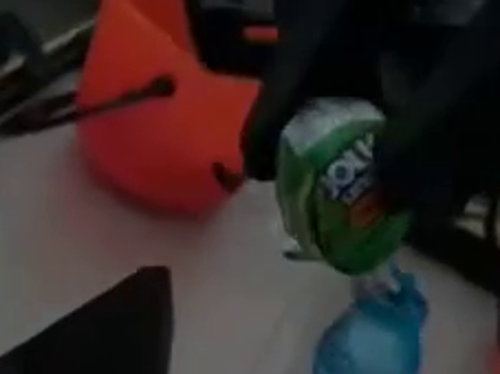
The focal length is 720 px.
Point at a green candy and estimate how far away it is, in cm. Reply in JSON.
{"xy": [342, 181], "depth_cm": 13.1}
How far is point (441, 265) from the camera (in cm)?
68.7
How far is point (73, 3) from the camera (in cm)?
280.3
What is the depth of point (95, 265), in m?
0.463
